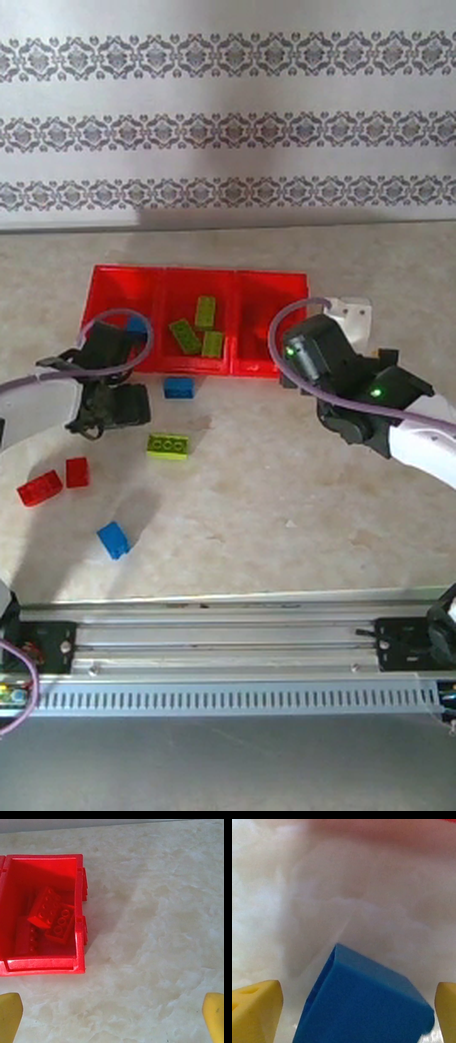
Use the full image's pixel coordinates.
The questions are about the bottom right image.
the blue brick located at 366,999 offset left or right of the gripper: right: 0.2 cm
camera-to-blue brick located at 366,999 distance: 6.9 cm
